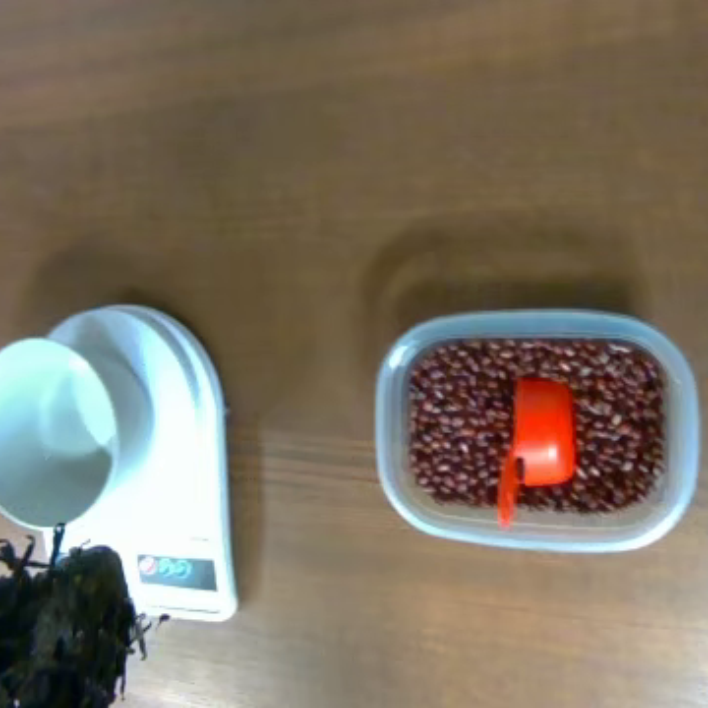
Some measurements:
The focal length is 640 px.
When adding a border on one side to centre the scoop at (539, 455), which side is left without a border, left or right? left
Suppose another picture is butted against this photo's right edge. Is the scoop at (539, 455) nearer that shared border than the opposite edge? yes
